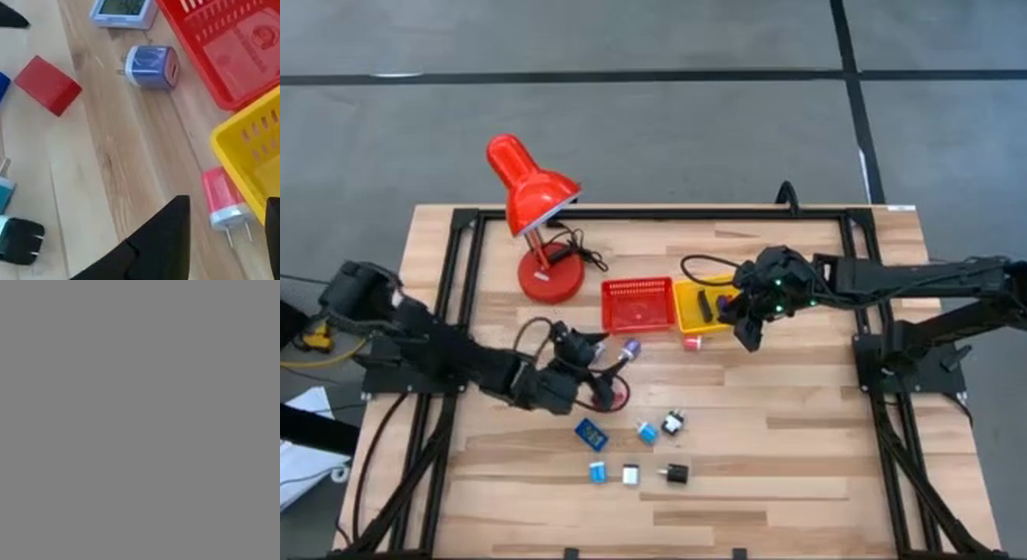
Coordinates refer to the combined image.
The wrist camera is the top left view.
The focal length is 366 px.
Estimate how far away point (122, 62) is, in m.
0.34
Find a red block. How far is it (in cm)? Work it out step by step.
Location: (46, 85)
Edge pixels: (35, 100), (59, 70)
Span in the image = sqrt((59 - 35)^2 + (100 - 70)^2) = 38 px
Physical span ≈ 3.6 cm
Depth = focal length * physical span / span in the image = 366 * 3.6 / 38 = 34.7 cm
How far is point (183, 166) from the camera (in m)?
0.28
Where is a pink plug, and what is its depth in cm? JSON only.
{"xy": [223, 202], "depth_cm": 22.7}
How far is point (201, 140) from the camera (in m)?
0.28
